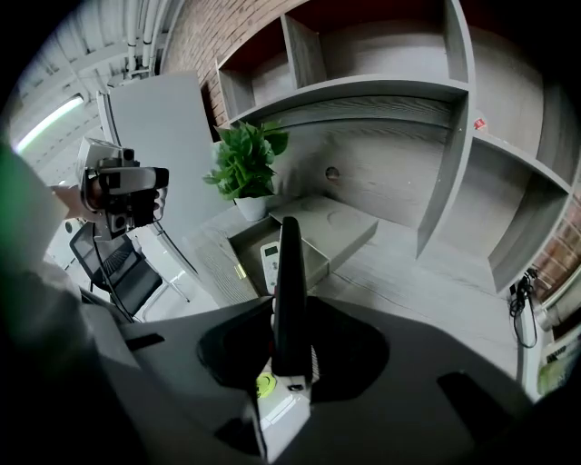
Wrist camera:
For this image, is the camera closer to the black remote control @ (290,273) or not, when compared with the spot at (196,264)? Yes.
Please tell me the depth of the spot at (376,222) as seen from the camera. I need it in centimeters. About 30.2 cm.
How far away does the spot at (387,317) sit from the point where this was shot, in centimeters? About 6.0 cm.
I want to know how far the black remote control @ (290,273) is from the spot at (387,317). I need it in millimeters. About 76 mm.
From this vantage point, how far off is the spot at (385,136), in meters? About 0.257 m.
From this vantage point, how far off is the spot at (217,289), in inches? About 10.7 in.
